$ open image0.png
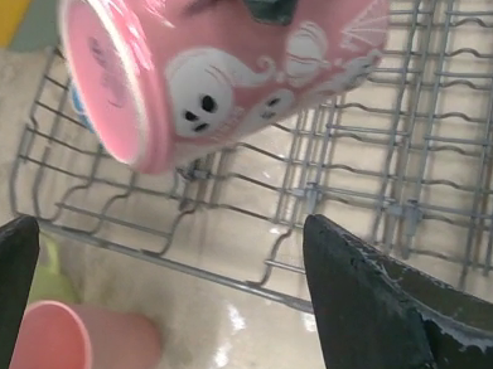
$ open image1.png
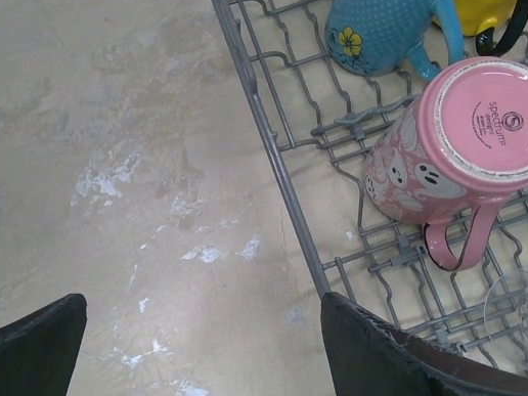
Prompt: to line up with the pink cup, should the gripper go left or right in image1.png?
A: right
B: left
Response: A

